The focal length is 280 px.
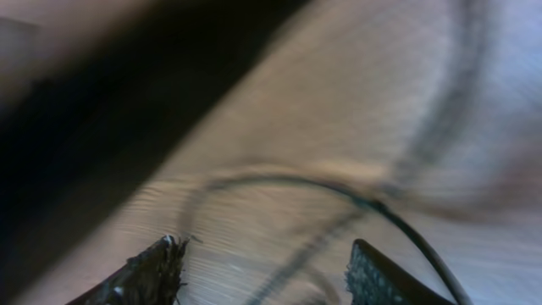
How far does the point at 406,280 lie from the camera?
0.065m

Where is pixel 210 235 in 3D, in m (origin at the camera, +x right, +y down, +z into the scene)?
(-0.055, 0.080, 0.261)

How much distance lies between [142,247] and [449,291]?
34.9 centimetres

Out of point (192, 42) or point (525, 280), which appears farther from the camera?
point (192, 42)

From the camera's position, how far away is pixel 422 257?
14.0 cm

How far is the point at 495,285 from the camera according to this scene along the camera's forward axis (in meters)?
0.121

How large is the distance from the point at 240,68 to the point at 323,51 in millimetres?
75

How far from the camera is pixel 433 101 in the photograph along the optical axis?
0.133m

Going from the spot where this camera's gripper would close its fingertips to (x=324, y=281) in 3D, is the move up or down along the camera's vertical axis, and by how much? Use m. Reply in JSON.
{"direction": "down", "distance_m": 0.051}

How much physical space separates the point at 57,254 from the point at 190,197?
1.853 feet

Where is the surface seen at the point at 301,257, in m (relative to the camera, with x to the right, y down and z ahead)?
(0.023, 0.074, 0.191)

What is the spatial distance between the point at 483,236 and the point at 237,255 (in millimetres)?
175

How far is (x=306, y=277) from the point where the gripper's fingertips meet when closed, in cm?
11.1

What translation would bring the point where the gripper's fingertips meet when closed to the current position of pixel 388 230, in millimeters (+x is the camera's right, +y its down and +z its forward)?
(66, 9, 56)

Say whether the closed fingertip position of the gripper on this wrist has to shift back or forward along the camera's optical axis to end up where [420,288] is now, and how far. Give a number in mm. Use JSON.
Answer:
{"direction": "back", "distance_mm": 33}

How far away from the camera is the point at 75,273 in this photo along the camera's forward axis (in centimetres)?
60.4

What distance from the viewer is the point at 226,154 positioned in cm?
23.8

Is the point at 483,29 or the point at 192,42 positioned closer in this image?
the point at 483,29

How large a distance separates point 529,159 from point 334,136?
0.089 metres

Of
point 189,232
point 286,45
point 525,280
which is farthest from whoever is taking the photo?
point 189,232

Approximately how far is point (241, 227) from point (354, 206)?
0.343 ft

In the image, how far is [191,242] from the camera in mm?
283

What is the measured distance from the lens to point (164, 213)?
1.045ft

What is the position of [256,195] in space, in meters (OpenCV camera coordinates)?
(-0.010, 0.035, 0.217)

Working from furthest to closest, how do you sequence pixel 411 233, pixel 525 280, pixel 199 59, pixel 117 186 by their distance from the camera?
pixel 117 186
pixel 199 59
pixel 411 233
pixel 525 280

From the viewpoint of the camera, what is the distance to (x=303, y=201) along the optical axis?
7.38 inches
